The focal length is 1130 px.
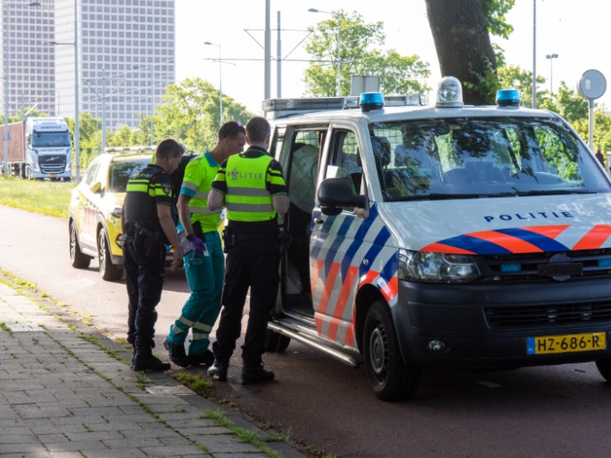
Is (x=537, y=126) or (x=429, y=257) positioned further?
(x=537, y=126)

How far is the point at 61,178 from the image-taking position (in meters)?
70.2

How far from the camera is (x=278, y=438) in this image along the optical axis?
6.27 m

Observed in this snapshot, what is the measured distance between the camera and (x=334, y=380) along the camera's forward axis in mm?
8078

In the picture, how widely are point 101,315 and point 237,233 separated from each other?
4.11m

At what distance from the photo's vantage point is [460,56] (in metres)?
13.0

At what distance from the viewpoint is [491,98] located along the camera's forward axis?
12959 mm

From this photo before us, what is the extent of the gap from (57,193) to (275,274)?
36077 mm

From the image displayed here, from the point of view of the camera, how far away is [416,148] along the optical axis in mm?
7609

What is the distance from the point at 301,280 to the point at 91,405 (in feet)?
7.41

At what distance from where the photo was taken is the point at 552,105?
210 ft

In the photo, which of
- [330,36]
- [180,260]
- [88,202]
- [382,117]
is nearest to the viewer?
[382,117]

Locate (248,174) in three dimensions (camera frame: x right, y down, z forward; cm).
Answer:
(-39, -38, 775)

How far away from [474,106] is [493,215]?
1560 mm

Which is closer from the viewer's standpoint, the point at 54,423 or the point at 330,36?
the point at 54,423

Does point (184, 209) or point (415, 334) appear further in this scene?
point (184, 209)

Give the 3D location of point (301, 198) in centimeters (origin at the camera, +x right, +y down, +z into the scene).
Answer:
(-3, -24, 876)

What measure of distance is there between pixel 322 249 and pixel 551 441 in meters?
2.35

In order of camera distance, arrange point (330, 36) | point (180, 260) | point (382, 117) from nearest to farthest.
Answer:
1. point (382, 117)
2. point (180, 260)
3. point (330, 36)

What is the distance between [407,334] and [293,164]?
251cm

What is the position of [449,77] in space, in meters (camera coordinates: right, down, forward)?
(1.05, -1.10, 8.24)

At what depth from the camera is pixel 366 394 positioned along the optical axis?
297 inches

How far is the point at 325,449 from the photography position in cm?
615
